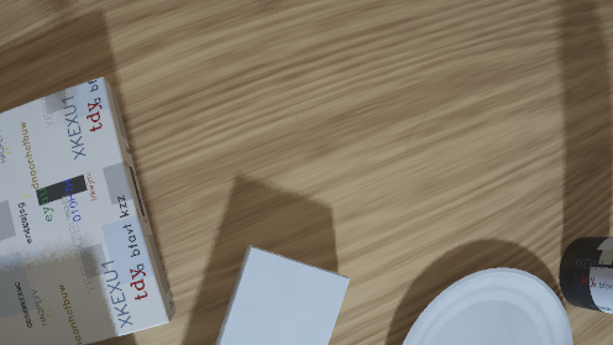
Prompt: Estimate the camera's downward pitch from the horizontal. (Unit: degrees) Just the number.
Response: 77

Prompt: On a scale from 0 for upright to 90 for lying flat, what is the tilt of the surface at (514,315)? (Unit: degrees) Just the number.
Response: 90

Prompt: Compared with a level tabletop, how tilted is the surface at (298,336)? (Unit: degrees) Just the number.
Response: 0

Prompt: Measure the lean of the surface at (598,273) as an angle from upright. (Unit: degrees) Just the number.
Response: 0

